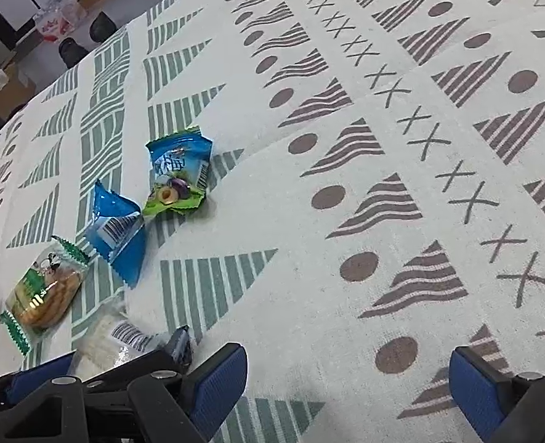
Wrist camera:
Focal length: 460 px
- I'd like to know which is nearer the camera: the wafer packet near (112, 339) or the spot at (66, 142).
- the wafer packet near (112, 339)
- The spot at (445, 28) — depth?
- 258 mm
- Measure how far the spot at (476, 29) and the wafer packet near (112, 339) are from each other.
- 270 mm
- The spot at (147, 325) — depth?
- 246 mm
- Can you see whether the spot at (345, 68) or the spot at (504, 360) is farther from the camera?
- the spot at (345, 68)
- Is it more than 100 mm from the camera to the spot at (465, 9)? Yes or no?
- yes
